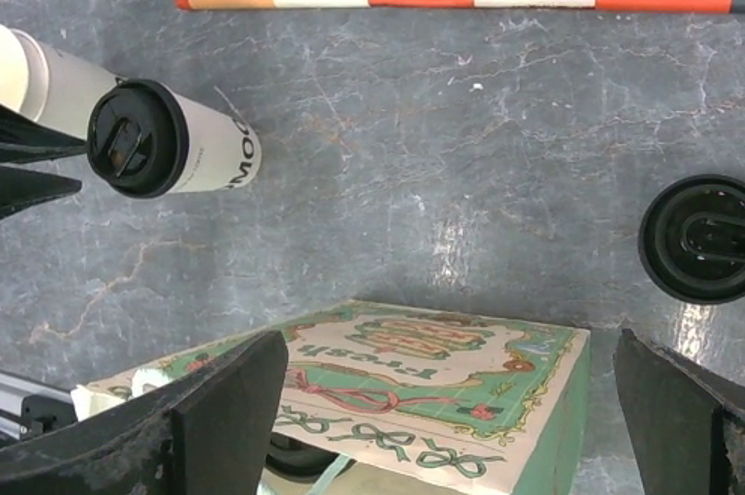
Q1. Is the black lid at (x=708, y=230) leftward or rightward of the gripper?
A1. right

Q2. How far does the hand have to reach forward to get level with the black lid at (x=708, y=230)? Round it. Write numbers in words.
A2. nineteen centimetres

